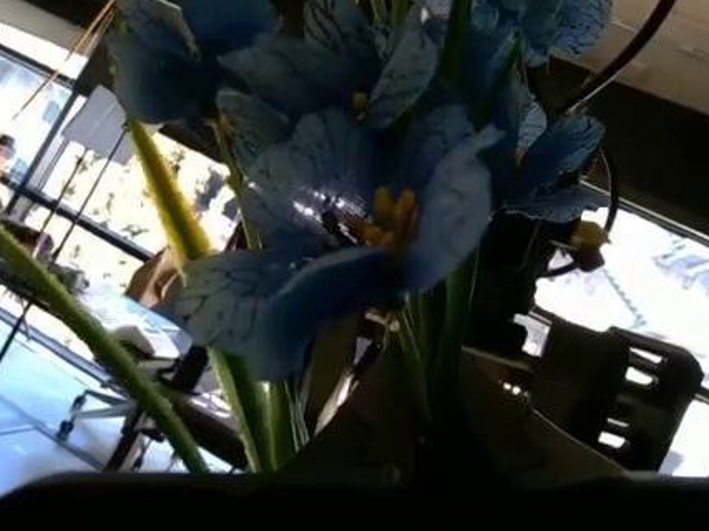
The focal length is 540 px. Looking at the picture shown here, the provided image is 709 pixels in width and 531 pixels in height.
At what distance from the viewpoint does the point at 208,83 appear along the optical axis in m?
0.11

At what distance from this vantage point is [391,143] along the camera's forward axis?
0.296 ft

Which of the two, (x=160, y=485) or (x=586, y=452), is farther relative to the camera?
(x=586, y=452)

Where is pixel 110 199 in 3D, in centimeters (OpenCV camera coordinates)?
(-170.5, -45.8, 381.7)

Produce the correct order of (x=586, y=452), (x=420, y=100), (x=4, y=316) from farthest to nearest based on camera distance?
(x=4, y=316), (x=420, y=100), (x=586, y=452)

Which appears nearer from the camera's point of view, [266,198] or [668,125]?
[266,198]

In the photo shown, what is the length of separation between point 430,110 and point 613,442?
159 mm

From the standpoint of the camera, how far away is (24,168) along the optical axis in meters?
3.96

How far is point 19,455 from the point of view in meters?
2.49

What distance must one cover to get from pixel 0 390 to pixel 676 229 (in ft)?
13.24

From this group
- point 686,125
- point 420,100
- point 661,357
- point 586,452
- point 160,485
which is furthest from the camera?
point 686,125

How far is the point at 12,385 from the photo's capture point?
3.08 metres

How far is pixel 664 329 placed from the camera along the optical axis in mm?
3277

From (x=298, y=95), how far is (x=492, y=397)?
63mm

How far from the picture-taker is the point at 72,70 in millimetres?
3730

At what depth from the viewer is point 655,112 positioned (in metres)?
3.23

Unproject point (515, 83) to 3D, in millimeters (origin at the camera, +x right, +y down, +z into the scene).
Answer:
(28, -32, 93)

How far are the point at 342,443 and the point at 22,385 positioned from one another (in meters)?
3.68

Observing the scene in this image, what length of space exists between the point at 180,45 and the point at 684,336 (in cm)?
380.4

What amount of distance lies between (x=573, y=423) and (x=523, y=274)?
6.8cm

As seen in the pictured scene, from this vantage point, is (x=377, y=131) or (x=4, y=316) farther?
(x=4, y=316)

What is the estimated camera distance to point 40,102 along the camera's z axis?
369.2 centimetres

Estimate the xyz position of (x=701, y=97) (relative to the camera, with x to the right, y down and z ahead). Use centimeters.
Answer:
(197.5, -95.9, 297.9)
